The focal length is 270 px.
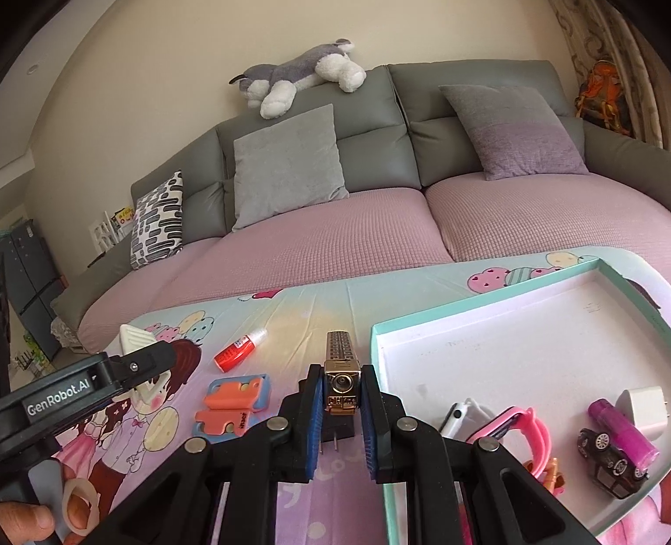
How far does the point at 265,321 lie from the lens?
35.3 cm

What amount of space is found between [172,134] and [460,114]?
149.1 cm

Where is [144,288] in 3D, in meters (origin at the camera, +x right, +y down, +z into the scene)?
(-0.682, 0.037, 0.786)

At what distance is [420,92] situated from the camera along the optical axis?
808 mm

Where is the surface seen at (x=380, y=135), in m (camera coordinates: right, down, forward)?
(0.156, -0.494, 0.868)

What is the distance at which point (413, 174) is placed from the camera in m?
0.864

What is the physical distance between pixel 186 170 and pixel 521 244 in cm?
131.2

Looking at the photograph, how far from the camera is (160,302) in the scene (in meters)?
0.592

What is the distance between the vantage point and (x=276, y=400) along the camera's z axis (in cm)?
23.7

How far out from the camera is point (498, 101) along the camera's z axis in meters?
0.613

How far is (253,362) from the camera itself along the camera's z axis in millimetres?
292

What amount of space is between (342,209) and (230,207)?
60.0 centimetres

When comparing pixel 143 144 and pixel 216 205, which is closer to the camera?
pixel 216 205

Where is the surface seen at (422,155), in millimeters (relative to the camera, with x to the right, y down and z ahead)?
(296, -412, 837)

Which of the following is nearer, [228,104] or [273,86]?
[273,86]

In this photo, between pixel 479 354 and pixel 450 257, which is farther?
pixel 450 257

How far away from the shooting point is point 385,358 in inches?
9.47

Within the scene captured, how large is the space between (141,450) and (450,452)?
33.8 cm

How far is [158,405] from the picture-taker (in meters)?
0.261

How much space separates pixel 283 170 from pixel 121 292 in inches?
32.76

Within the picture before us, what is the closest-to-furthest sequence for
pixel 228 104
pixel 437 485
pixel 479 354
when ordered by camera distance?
pixel 437 485
pixel 479 354
pixel 228 104

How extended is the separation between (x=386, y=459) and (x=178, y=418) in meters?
0.289

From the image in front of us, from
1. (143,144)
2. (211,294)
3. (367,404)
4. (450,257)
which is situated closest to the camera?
(367,404)
